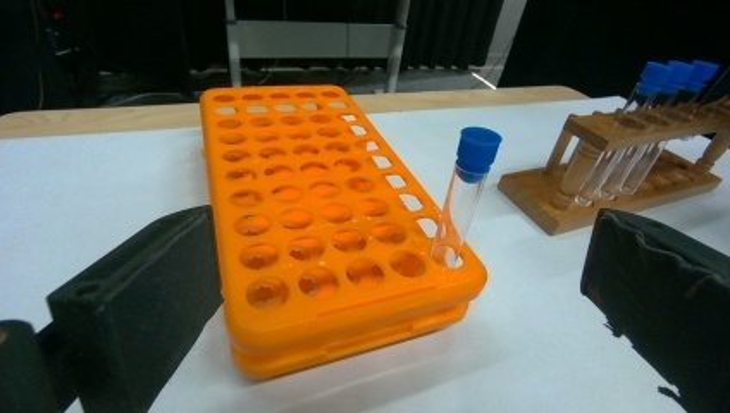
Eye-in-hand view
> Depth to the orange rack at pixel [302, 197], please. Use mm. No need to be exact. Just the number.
216
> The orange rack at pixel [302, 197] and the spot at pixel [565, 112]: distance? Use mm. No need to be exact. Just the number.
445
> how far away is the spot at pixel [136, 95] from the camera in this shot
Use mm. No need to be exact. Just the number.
1705
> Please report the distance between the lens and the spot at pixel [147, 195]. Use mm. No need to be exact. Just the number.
271
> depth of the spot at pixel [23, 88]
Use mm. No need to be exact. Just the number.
1069
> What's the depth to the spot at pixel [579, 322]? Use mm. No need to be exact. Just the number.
229
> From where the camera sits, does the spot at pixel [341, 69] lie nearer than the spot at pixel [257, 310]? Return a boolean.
false
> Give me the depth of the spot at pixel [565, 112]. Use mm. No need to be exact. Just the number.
509
